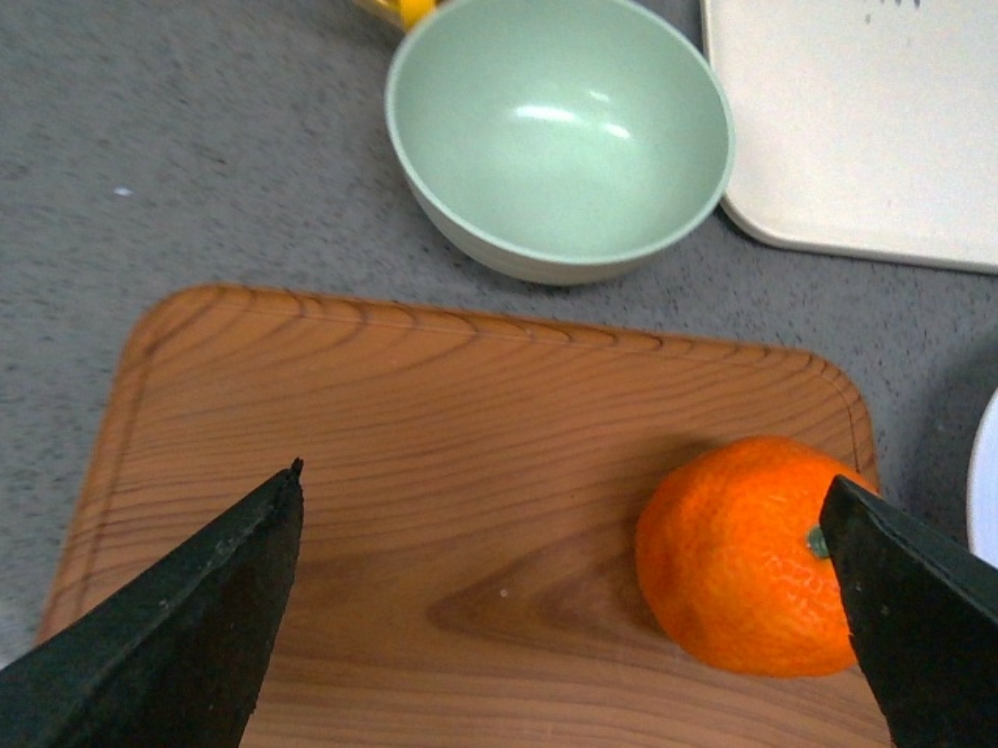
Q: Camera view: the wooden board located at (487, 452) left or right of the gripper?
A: Left.
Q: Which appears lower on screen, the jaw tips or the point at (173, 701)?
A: In the picture, the point at (173, 701) appears lower than the jaw tips.
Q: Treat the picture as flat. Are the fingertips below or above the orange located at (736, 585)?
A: In the picture, the fingertips are above the orange located at (736, 585).
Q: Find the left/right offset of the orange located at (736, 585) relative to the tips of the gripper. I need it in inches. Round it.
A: Right: 2 inches.
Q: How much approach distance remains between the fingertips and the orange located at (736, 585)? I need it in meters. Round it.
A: 0.04 meters.
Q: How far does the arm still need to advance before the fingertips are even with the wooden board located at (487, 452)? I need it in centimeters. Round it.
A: 11 centimeters.
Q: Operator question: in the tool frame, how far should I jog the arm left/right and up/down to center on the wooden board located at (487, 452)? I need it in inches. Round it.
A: Left: 1 inch, down: 3 inches.
